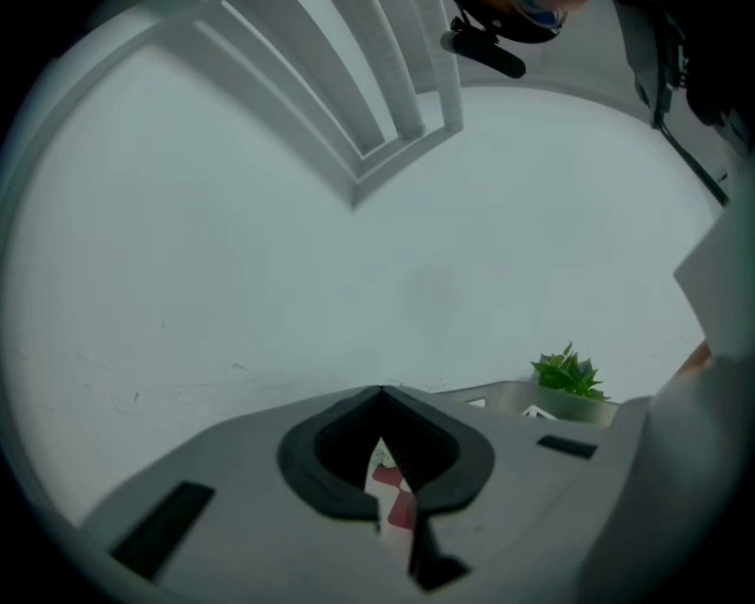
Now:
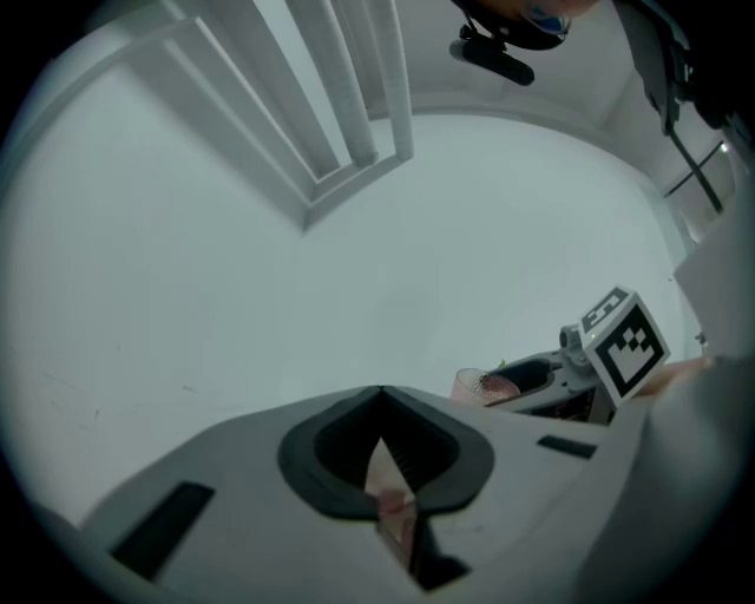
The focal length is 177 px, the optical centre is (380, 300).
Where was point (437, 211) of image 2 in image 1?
[495, 185]
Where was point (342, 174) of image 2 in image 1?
[389, 148]
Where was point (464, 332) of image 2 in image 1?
[527, 313]
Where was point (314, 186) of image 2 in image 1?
[360, 163]
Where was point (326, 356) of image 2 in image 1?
[379, 335]
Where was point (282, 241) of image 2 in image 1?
[332, 216]
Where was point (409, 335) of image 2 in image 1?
[470, 315]
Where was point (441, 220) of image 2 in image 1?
[500, 193]
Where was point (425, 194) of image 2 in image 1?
[480, 167]
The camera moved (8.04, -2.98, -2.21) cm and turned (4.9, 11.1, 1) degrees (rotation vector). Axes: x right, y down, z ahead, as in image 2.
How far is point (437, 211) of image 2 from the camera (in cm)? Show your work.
Match in image 1: (495, 185)
Lens distortion: too large to triangulate
Estimated depth ~ 66.0 cm
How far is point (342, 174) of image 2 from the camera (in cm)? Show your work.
Match in image 1: (389, 148)
Lens distortion: too large to triangulate
Estimated depth ~ 81.4 cm
